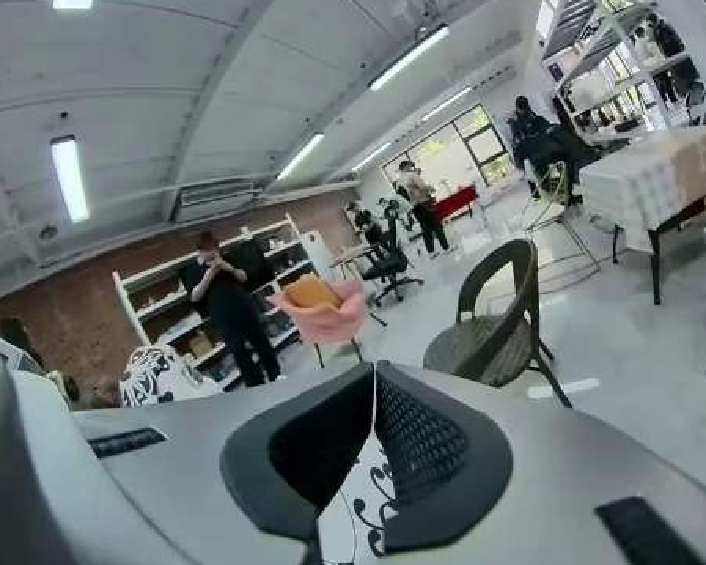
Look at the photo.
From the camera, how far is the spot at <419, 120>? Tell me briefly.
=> Roughly 14.0 feet from the viewpoint.
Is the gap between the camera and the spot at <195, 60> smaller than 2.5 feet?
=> no
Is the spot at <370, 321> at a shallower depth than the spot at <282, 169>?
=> yes
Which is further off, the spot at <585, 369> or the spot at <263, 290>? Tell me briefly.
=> the spot at <263, 290>
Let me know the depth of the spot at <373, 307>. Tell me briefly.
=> About 10.1 feet.
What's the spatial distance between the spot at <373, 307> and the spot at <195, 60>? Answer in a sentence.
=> My estimate is 10.4 feet.
